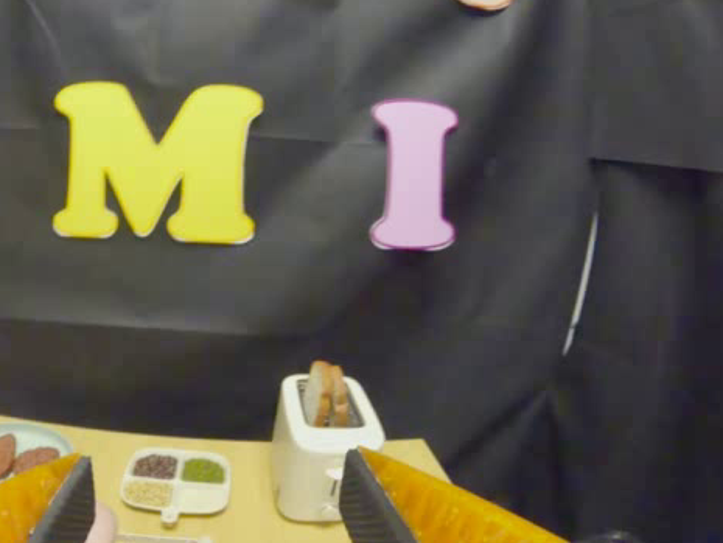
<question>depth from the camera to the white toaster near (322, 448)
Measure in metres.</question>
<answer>Somewhere near 0.573 metres.</answer>
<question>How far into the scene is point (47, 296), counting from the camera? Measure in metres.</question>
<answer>Approximately 0.723 metres.</answer>
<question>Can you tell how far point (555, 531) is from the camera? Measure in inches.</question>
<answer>Roughly 35.6 inches.</answer>
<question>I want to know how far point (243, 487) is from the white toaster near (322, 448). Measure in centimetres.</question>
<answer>approx 17.7 centimetres</answer>
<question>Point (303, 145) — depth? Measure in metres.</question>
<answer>Depth: 0.815 metres.</answer>
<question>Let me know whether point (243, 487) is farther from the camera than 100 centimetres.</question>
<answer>No</answer>
